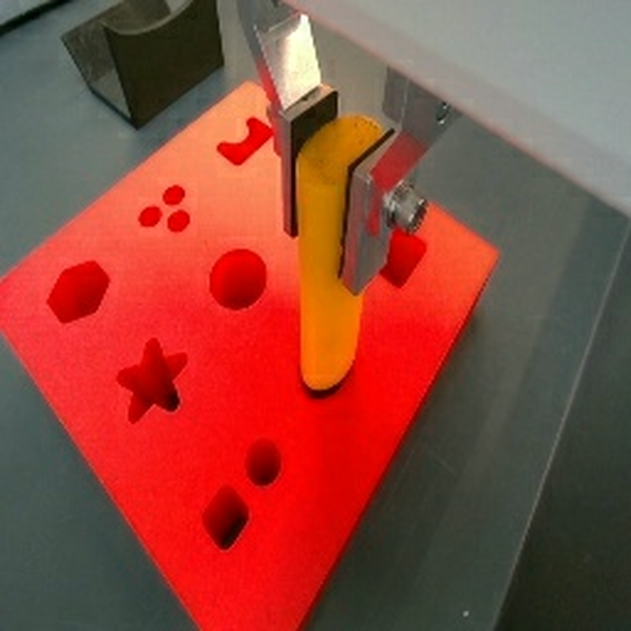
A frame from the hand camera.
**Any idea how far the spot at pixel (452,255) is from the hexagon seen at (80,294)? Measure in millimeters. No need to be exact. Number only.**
240

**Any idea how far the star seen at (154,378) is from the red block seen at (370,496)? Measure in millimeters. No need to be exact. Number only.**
130

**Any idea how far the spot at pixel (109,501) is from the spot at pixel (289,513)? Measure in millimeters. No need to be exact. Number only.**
120

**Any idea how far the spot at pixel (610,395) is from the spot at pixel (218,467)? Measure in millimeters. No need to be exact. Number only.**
230

